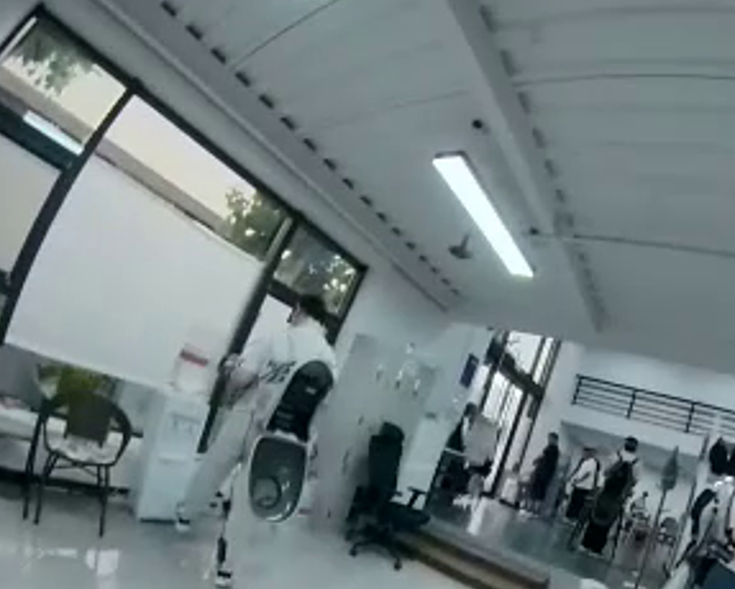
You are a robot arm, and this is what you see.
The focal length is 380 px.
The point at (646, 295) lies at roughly 274 cm from the camera.
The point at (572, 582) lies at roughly 244 cm from the camera.
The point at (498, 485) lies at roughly 483 cm from the camera.
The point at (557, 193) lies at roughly 238 cm from the camera.
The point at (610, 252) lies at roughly 256 cm from the camera.
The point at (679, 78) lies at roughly 127 cm from the camera.
